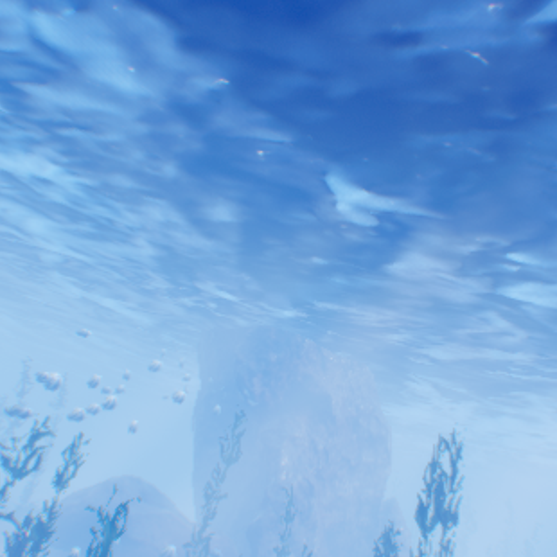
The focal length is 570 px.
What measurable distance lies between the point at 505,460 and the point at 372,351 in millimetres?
40196

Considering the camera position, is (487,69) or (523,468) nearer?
(487,69)

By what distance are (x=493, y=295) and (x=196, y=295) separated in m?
14.7

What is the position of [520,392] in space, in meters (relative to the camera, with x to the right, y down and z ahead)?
(13.04, 6.19, 29.41)

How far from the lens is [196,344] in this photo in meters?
35.4

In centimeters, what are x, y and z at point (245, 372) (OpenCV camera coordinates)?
(-154, 478, 2852)

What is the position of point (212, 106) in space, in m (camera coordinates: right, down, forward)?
(-1.34, -3.63, 12.88)

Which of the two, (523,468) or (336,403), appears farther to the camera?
(523,468)

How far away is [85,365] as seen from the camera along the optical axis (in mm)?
74803

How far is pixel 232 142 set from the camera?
14.0 m

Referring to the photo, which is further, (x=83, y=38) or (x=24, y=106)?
(x=24, y=106)

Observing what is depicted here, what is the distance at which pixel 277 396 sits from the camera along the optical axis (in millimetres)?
29581

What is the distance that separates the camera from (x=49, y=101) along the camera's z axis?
48.2ft

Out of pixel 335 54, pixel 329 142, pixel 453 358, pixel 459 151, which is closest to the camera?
pixel 335 54

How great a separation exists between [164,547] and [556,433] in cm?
2936

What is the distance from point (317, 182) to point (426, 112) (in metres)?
4.17

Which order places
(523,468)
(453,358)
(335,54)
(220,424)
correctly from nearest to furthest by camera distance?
(335,54) → (453,358) → (220,424) → (523,468)

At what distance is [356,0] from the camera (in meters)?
9.08

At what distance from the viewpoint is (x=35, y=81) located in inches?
553

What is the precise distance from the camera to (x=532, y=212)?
13.0 m

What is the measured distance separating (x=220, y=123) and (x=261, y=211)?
411cm

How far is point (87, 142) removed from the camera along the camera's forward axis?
53.1 ft

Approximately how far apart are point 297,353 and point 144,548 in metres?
11.4
